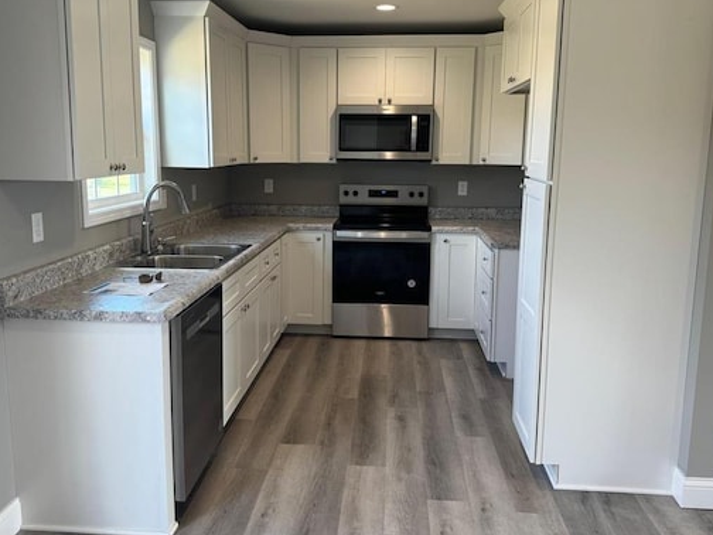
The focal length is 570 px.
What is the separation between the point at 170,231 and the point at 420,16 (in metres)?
2.36

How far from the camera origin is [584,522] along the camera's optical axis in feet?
7.86

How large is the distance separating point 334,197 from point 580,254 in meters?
2.91

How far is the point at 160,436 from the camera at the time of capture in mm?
2172

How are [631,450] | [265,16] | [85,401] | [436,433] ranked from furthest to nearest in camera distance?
1. [265,16]
2. [436,433]
3. [631,450]
4. [85,401]

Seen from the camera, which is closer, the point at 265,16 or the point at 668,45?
the point at 668,45

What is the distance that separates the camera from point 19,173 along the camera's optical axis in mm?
2038

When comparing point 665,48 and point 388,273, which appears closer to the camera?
point 665,48

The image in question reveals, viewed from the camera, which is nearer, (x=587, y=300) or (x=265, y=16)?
(x=587, y=300)

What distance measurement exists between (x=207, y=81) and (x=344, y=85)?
1.36 metres

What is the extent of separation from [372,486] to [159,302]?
4.11ft

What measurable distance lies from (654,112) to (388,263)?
94.3 inches

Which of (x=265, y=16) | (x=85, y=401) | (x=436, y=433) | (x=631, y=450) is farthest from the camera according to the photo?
(x=265, y=16)

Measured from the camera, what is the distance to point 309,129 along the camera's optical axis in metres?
4.62

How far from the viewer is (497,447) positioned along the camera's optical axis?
2.96m

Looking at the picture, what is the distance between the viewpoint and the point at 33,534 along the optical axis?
88.7 inches

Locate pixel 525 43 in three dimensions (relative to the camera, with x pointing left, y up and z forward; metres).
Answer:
(-0.84, 1.11, 2.80)

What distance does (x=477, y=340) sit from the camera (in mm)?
4558

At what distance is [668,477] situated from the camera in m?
2.58

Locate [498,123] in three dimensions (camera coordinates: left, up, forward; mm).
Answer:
(-1113, 1126, 4456)

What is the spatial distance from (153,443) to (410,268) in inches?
103

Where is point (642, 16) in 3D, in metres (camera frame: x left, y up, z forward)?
(-1.12, 0.98, 2.22)

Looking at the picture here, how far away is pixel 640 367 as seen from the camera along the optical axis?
2.50 metres
